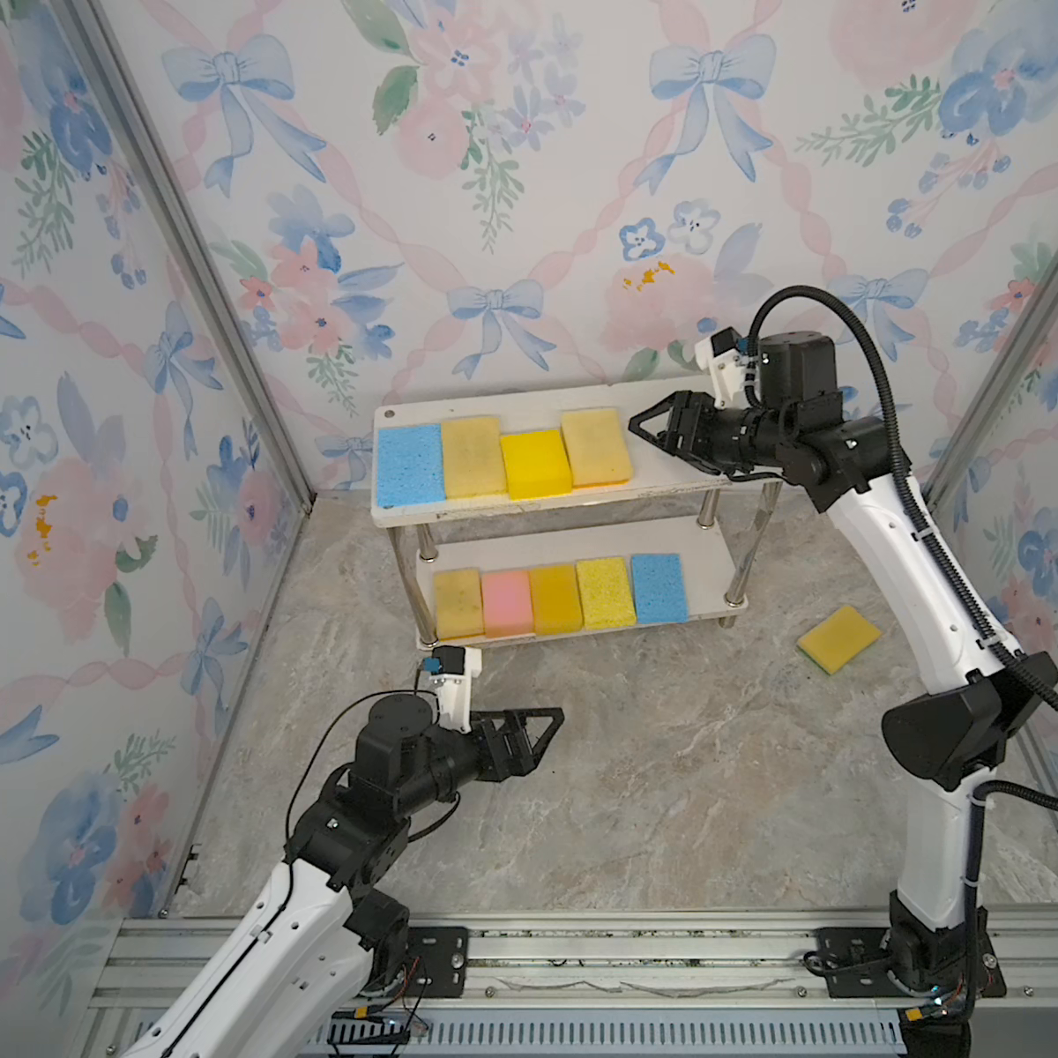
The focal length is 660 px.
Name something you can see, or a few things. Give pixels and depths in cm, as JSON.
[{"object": "yellow sponge", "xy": [556, 605], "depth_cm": 97.0}, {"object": "upper blue sponge", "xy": [658, 577], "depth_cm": 101.5}, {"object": "yellow sponge beside pink", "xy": [607, 600], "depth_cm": 98.6}, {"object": "lower blue sponge", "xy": [410, 458], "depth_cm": 76.6}, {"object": "yellow sponge under blue", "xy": [473, 448], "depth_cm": 76.8}, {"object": "yellow sponge", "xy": [458, 594], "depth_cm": 98.5}]
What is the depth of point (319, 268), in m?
0.933
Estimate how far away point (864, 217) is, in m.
0.891
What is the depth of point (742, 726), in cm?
95.0
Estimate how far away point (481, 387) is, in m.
1.079
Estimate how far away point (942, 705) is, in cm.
50.7
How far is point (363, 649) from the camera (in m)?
1.024
